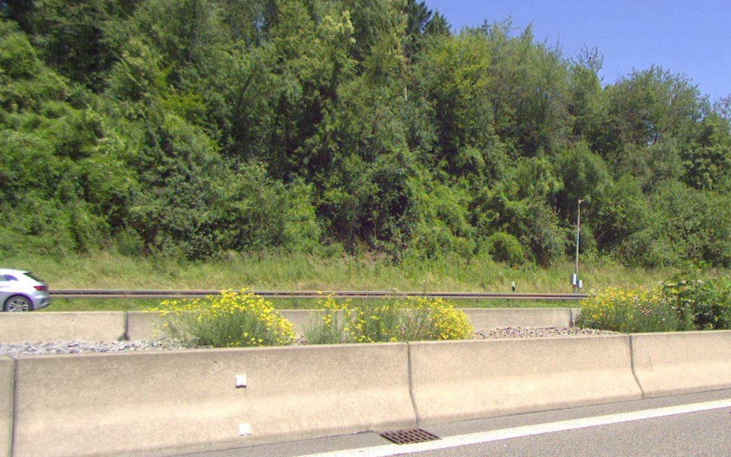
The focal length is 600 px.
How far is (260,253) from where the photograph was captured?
99.6 ft

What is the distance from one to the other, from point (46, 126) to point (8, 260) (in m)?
9.67

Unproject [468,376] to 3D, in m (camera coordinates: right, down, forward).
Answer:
(1.16, 1.60, 6.54)

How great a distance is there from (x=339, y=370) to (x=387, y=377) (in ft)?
1.81

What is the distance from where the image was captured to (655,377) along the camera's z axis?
25.6 feet

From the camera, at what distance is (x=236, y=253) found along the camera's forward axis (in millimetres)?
29614

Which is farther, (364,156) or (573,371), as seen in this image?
(364,156)

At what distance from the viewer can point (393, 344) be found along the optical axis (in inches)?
246

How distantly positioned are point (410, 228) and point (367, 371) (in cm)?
3025

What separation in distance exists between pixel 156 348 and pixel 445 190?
3940 cm

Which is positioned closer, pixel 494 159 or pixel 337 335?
pixel 337 335

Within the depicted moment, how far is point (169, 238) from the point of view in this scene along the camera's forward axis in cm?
3025

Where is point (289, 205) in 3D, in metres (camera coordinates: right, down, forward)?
(-4.05, -1.16, 32.98)

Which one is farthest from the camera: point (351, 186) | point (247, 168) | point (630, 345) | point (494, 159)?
point (494, 159)

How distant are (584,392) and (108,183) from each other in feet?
94.4

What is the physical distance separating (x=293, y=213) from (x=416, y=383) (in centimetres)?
3017

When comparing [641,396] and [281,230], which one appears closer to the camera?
[641,396]

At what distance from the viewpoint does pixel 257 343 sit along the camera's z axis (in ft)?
19.1

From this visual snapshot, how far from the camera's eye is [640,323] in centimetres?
928

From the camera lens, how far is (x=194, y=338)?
6.72 metres

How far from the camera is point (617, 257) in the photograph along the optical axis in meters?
46.4

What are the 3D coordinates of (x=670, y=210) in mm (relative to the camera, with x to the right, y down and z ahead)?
(26147, -1531, 49549)

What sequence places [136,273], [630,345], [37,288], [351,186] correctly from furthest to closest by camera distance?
[351,186]
[136,273]
[37,288]
[630,345]
